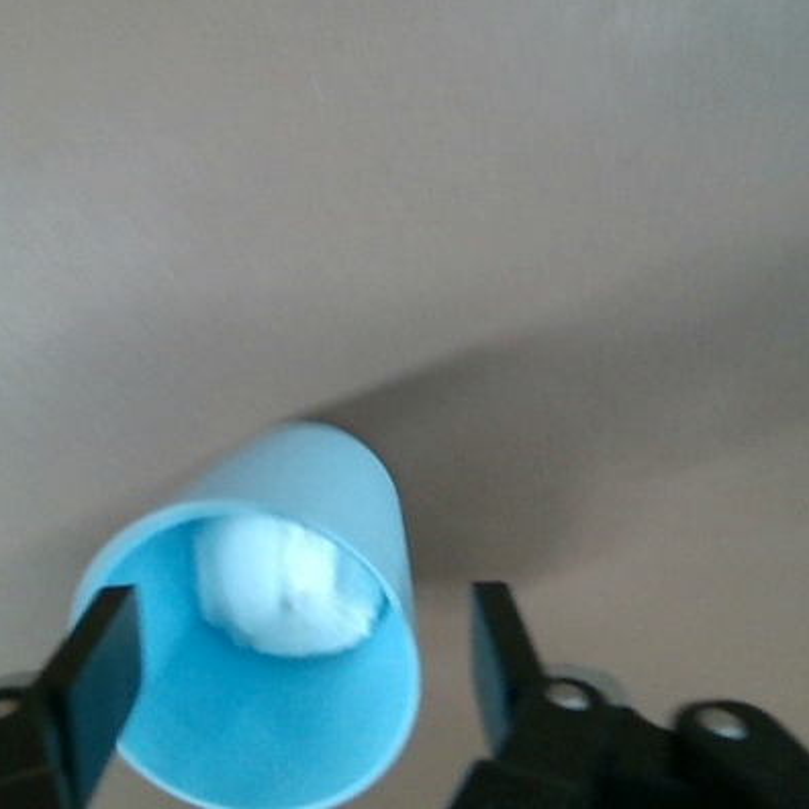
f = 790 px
pre-approach fingertip alignment for the blue cup: left: 1.9 centimeters and down: 4.3 centimeters
TCP to the blue cup along tool axis: 2.5 centimeters
